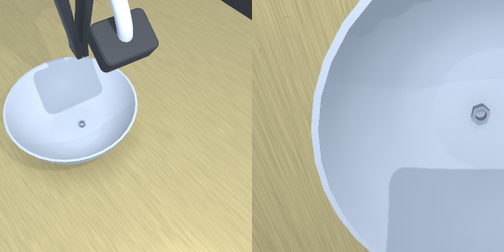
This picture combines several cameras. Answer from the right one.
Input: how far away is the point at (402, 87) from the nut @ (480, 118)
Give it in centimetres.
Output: 5 centimetres
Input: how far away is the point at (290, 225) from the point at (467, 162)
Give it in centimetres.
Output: 13 centimetres
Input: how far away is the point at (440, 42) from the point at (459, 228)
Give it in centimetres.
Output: 11 centimetres
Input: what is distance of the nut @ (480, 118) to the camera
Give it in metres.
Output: 0.21 metres
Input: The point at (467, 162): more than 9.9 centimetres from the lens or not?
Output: yes
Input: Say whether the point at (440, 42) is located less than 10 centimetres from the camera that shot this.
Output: no
